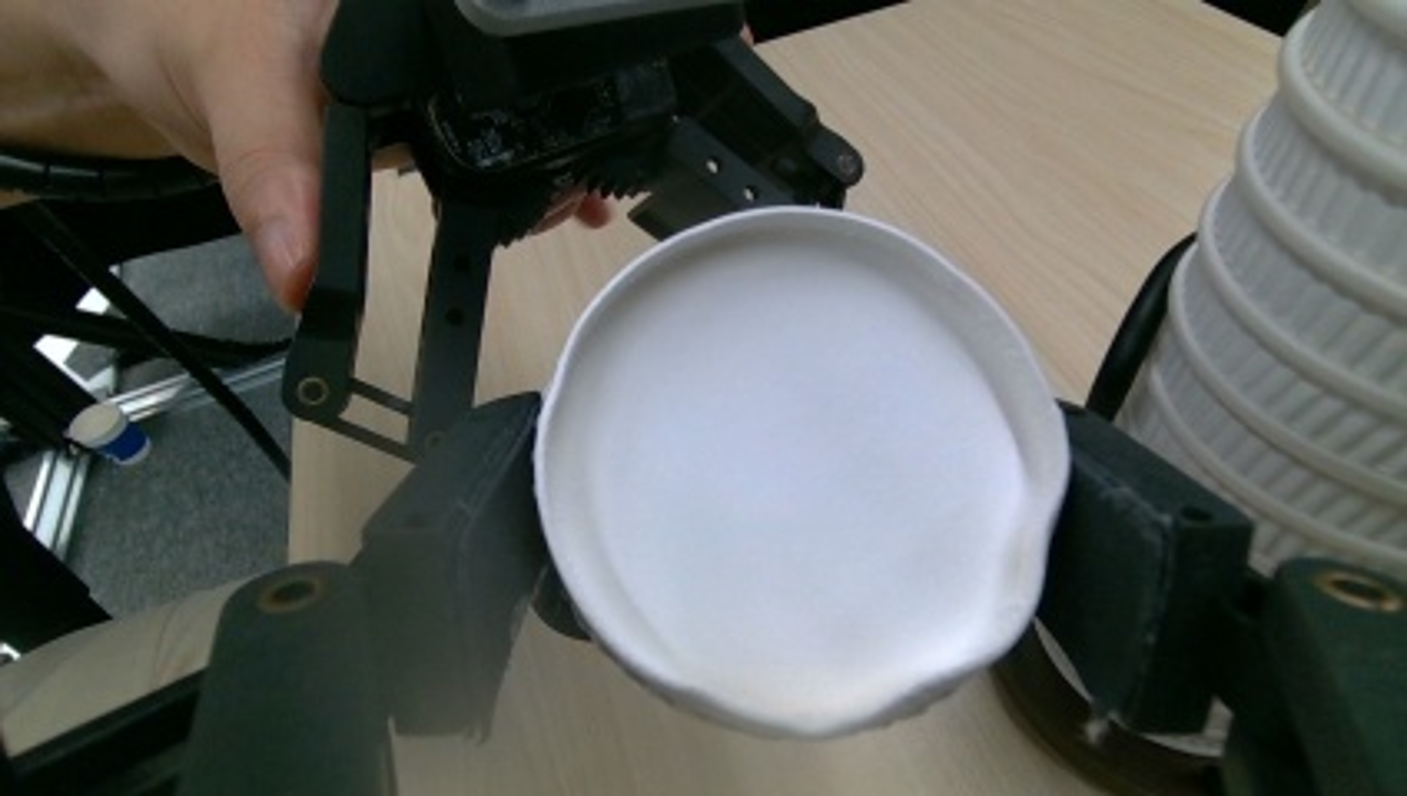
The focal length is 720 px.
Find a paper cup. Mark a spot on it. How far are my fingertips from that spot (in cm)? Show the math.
Where the fingertips would meet: at (758, 438), depth ≈ 11.2 cm
Paper cup: at (804, 456), depth ≈ 7.9 cm
Ahead = object depth - fingertip depth = 7.9 - 11.2 = -3.3 cm
Right of the fingertips ≈ 0.2 cm
Down from the fingertips ≈ 0.0 cm
Distance = √(ahead² + right² + down²) = √((-3.3)² + 0.2² + 0.0²) = 3.3 cm
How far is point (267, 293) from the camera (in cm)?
141.7
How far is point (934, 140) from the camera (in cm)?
41.2
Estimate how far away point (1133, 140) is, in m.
0.39
